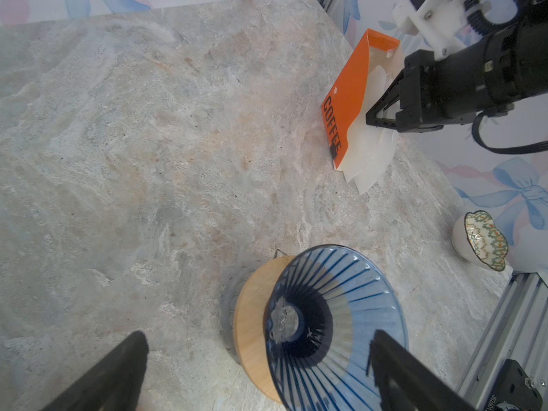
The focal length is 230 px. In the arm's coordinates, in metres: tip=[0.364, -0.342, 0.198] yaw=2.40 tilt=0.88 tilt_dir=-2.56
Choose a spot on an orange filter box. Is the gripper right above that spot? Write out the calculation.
Orange filter box: at (375, 52)
Going straight down, the gripper lands at: (209, 321)
Offset right in the picture ≈ 0.193 m
Offset up in the picture ≈ 0.323 m
Picture right, in the arm's axes = (cos(yaw), sin(yaw)) = (cos(2.40), sin(2.40)) = (-0.737, 0.675)
Picture up, in the arm's axes = (-sin(yaw), cos(yaw)) = (-0.675, -0.737)
Move = offset right × picture right + offset up × picture up = 0.193 × (-0.737, 0.675) + 0.323 × (-0.675, -0.737) = (-0.360, -0.108) m
New position = tip + move = (0.364, -0.342) + (-0.360, -0.108) = (0.004, -0.450) m
Distance to move = √((-0.360)² + (-0.108)²) = 0.376 m
Lined up (within 0.02 m)? 0.376 ≥ 0.02, so no
